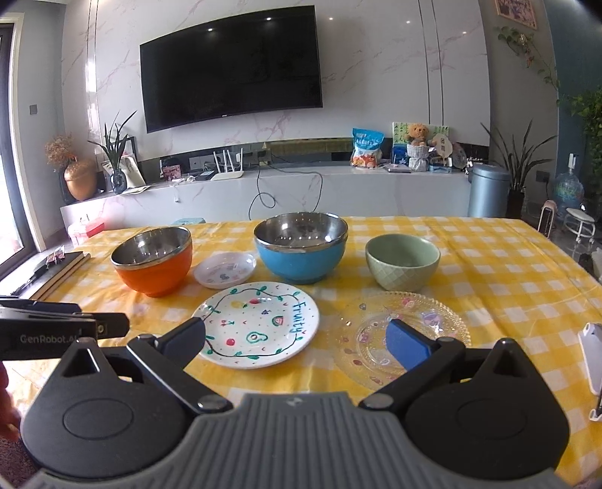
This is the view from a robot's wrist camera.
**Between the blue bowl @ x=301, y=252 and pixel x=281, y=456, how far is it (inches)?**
That's roughly 11.3 inches.

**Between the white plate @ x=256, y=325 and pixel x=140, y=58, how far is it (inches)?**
That's roughly 81.3 inches.

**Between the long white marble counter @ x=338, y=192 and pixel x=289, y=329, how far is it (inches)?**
That's roughly 53.1 inches.

